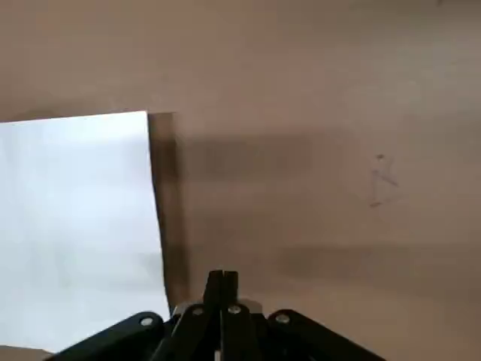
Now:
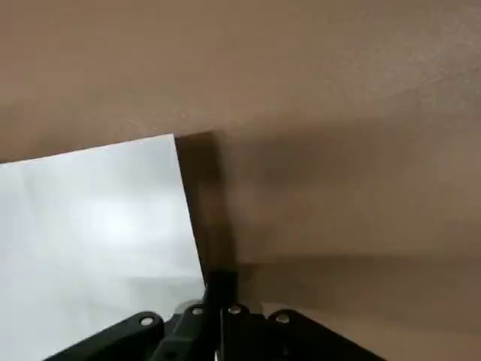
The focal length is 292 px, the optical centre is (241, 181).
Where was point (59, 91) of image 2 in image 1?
[44, 66]
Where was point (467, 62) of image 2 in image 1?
[341, 82]
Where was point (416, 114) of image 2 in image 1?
[310, 113]
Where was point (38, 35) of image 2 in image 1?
[29, 17]
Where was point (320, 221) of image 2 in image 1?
[244, 185]
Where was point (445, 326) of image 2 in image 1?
[322, 262]
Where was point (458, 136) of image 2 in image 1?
[334, 130]
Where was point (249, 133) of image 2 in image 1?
[197, 116]
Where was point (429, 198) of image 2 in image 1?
[316, 172]
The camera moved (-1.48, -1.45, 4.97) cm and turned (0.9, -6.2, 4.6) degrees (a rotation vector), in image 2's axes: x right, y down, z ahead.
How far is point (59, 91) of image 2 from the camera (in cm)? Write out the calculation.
Same point in image 1: (44, 66)
Lens distortion: small
With the camera's turn undone = (44, 66) rotated by (-0.9, 6.2, -4.6) degrees = (80, 92)
Shift in x = 80 - 59 = 21 px
Pixels from centre = 80 - 241 = -161 px
Depth = (focal length * move right - pixels from centre * move ahead) / shift = (292 * (-1.48) - (-161) * 4.97) / 21 = (-432.16 - (-800.17)) / 21 = 368.01 / 21 = 17.5 cm
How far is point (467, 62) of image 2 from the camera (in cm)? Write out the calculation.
Same point in image 1: (341, 82)
Lens distortion: small
With the camera's turn undone = (341, 82) rotated by (-0.9, 6.2, -4.6) degrees = (369, 74)
Shift in x = 369 - 467 = -98 px
Pixels from centre = 369 - 241 = 128 px
Depth = (focal length * move right - pixels from centre * move ahead) / shift = (292 * (-1.48) - 128 * 4.97) / (-98) = (-432.16 - 636.16) / (-98) = -1068.32 / (-98) = 10.9 cm
